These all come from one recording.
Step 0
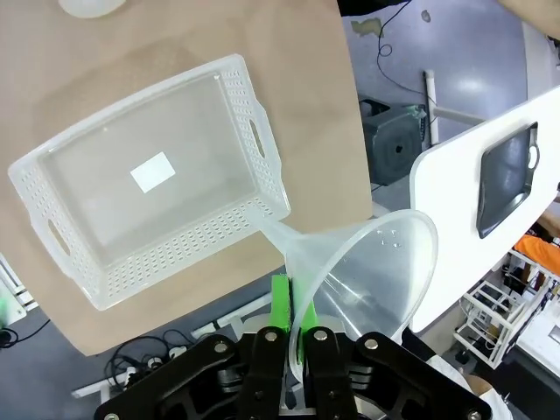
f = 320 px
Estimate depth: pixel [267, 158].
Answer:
approx. 38.9 centimetres
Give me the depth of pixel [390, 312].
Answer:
approx. 16.9 centimetres
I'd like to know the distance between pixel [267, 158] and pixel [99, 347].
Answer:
approx. 41.9 centimetres
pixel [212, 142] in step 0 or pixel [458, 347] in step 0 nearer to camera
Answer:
pixel [212, 142] in step 0
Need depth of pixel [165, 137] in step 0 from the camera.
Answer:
approx. 38.3 centimetres
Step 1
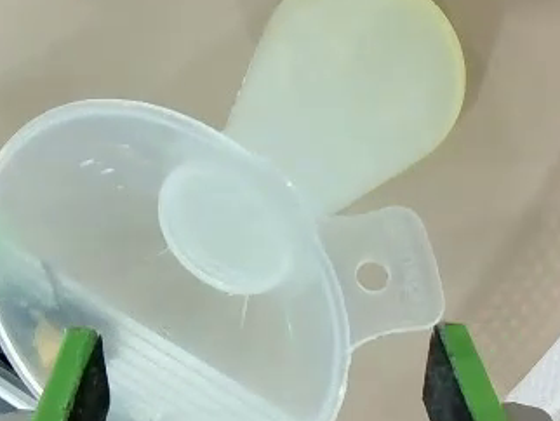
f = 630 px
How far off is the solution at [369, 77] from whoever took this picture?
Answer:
approx. 31.2 centimetres
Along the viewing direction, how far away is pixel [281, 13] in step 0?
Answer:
approx. 38.1 centimetres
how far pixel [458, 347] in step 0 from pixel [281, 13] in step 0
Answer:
approx. 466.8 centimetres
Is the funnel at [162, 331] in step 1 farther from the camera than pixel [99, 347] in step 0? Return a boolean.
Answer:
false
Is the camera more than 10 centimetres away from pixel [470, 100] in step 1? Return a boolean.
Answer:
true
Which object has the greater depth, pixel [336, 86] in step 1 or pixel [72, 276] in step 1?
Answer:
pixel [336, 86] in step 1
